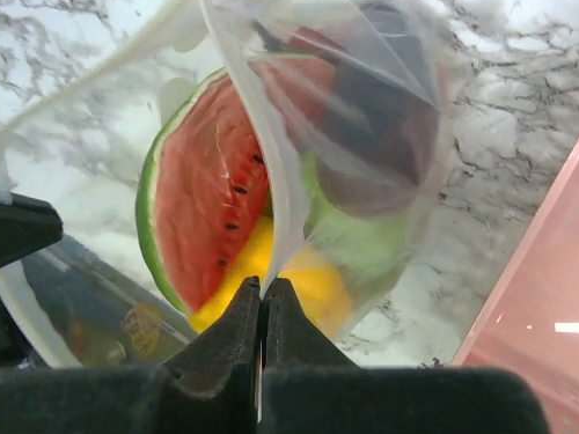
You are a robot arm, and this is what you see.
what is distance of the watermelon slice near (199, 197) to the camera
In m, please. 0.186 m
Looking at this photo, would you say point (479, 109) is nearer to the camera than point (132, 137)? yes
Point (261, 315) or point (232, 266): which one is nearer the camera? point (261, 315)
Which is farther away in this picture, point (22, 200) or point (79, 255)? point (79, 255)
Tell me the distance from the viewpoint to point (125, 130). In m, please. 0.435 m
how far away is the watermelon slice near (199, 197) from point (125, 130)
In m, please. 0.286 m
